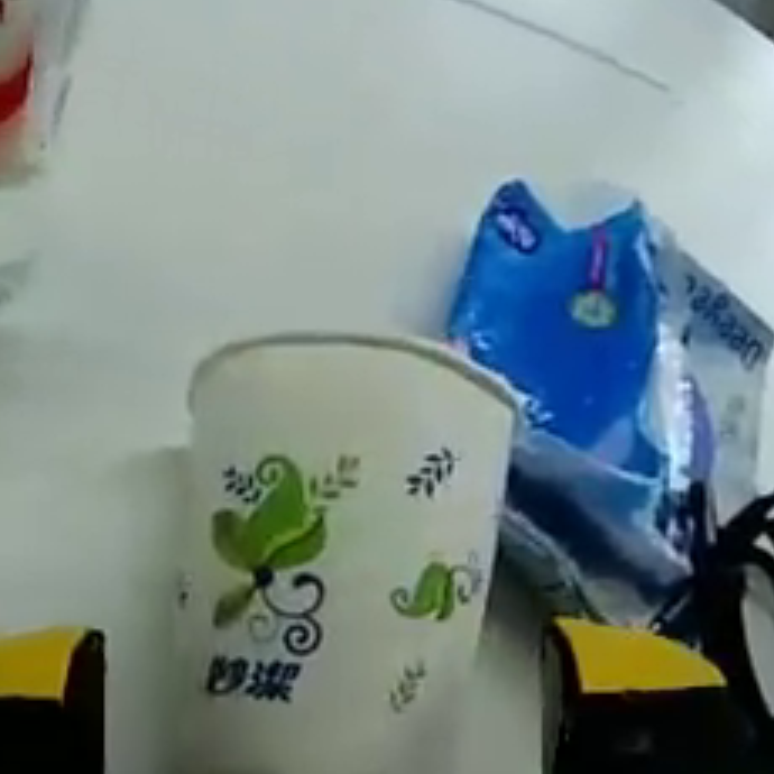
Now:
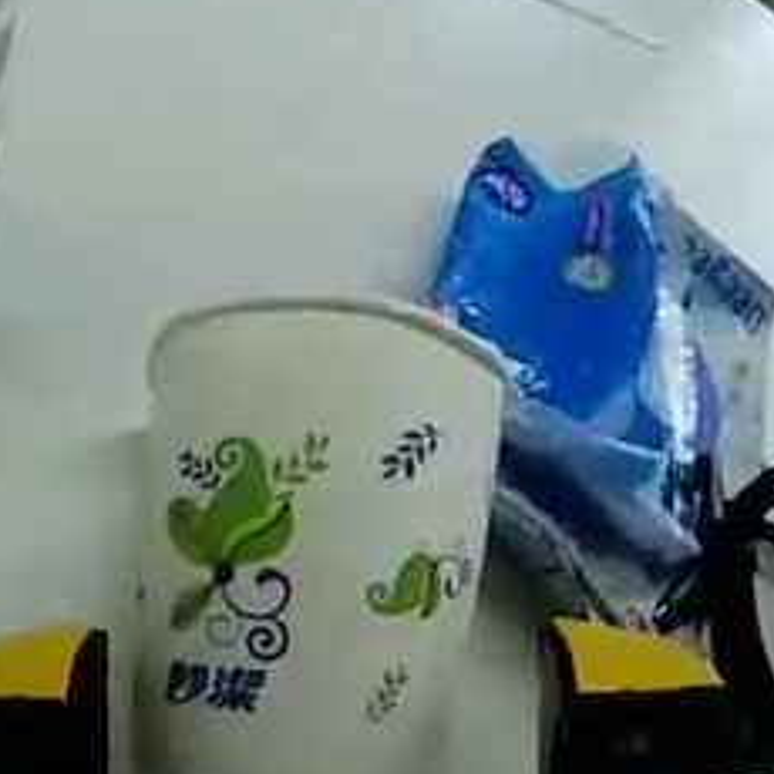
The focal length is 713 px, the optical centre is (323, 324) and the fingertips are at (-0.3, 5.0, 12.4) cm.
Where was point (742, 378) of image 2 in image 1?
[737, 411]
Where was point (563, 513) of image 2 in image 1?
[565, 534]
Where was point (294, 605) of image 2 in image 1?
[327, 606]
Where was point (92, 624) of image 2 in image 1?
[96, 626]
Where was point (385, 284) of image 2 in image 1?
[404, 318]
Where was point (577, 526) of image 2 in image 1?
[577, 547]
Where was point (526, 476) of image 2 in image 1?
[531, 500]
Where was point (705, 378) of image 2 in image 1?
[700, 411]
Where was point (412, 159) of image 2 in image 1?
[429, 197]
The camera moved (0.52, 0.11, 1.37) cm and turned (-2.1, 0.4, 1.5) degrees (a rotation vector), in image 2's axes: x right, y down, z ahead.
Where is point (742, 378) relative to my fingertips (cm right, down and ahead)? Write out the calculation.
In image 1: (737, 411)
Lens distortion: too large to triangulate
Depth by eye ≈ 25.8 cm
Right of the camera ≈ 17.3 cm
Down from the camera ≈ 2.3 cm
From the fingertips = (right, down, depth) - fingertips = (17.3, 2.3, 25.8) - (-0.3, 5.0, 12.4) = (17.6, -2.7, 13.4) cm
Between the fingers? no
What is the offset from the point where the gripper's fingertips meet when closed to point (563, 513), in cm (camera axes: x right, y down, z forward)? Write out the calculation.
In image 1: (565, 534)
Lens distortion: too large to triangulate
Depth by eye ≈ 17.1 cm
Right of the camera ≈ 6.2 cm
Down from the camera ≈ 4.9 cm
From the fingertips = (right, down, depth) - fingertips = (6.2, 4.9, 17.1) - (-0.3, 5.0, 12.4) = (6.5, -0.1, 4.7) cm
Between the fingers? no
